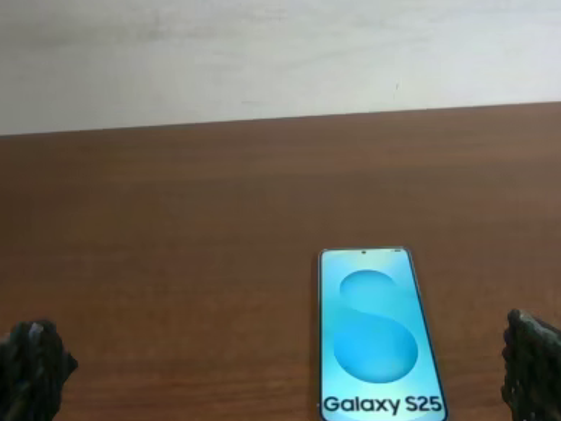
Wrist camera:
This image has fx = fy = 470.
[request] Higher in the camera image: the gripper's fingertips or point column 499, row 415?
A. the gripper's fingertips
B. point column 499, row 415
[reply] A.
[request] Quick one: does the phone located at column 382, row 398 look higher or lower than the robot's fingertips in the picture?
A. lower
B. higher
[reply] A.
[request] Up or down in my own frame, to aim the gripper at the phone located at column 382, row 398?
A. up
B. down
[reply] B.
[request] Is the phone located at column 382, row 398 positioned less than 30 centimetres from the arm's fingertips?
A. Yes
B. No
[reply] A.
